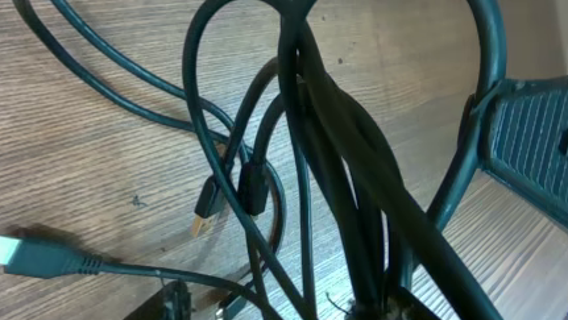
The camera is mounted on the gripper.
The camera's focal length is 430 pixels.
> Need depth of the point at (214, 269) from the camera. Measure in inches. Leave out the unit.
10.8
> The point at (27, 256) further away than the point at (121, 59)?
no
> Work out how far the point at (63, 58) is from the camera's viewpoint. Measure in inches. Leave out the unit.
8.7
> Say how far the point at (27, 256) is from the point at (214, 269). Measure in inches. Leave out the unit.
4.2
